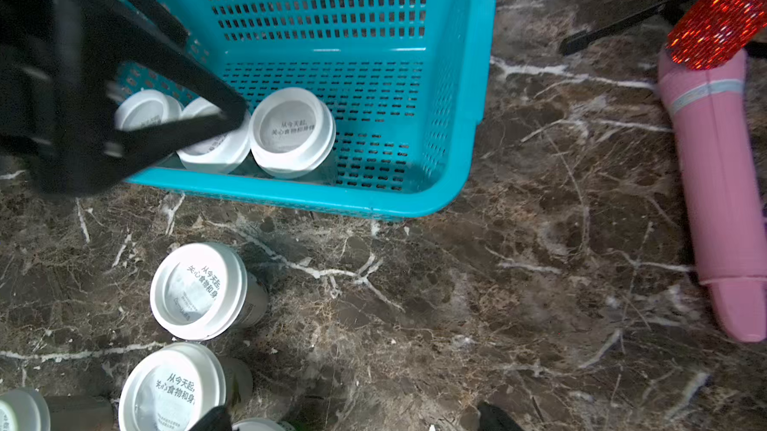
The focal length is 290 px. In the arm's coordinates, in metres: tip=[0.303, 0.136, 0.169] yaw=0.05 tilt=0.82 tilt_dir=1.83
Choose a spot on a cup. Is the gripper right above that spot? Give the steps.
Cup: at (207, 297)
Where the gripper would land: (393, 382)
Offset right in the image ≈ -0.135 m
Offset up in the image ≈ 0.057 m
Image right, in the arm's axes = (cos(yaw), sin(yaw)) = (cos(0.05), sin(0.05)) = (0.999, 0.050)
Image up, in the arm's axes = (-sin(yaw), cos(yaw)) = (-0.050, 0.999)
Move = offset right · image right + offset up · image up = -0.135 · (0.999, 0.050) + 0.057 · (-0.050, 0.999) = (-0.138, 0.050) m
Target = tip + move = (0.303, 0.136) + (-0.138, 0.050) = (0.165, 0.186) m
Length of the move = √((-0.138)² + 0.050²) = 0.147 m
Lined up (within 0.02 m)? 0.147 ≥ 0.02, so no
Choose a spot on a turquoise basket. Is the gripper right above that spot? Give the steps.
Turquoise basket: at (387, 50)
Where the gripper would land: (393, 382)
Offset right in the image ≈ 0.007 m (as if seen from straight overhead; perspective puts the point's pixel left of the landing spot)
Offset up in the image ≈ 0.329 m
Image right, in the arm's axes = (cos(yaw), sin(yaw)) = (cos(0.05), sin(0.05)) = (0.999, 0.050)
Image up, in the arm's axes = (-sin(yaw), cos(yaw)) = (-0.050, 0.999)
Move = offset right · image right + offset up · image up = 0.007 · (0.999, 0.050) + 0.329 · (-0.050, 0.999) = (-0.009, 0.329) m
Target = tip + move = (0.303, 0.136) + (-0.009, 0.329) = (0.294, 0.465) m
Length of the move = √((-0.009)² + 0.329²) = 0.329 m
Lined up (within 0.02 m)? 0.329 ≥ 0.02, so no
